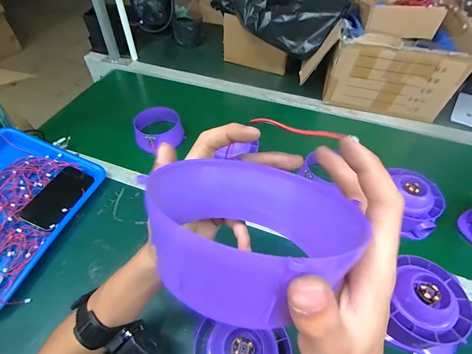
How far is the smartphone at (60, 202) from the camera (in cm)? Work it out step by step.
Opposite edges: (31, 224), (83, 172)
Actual size across the line of sight: about 15.3 cm
Size in pixels = sqrt((83 - 31)^2 + (224 - 172)^2) = 74 px
Focal length: about 260 px
Distance = focal length * actual size / size in pixels = 260 * 15.3 / 74 = 53.8 cm
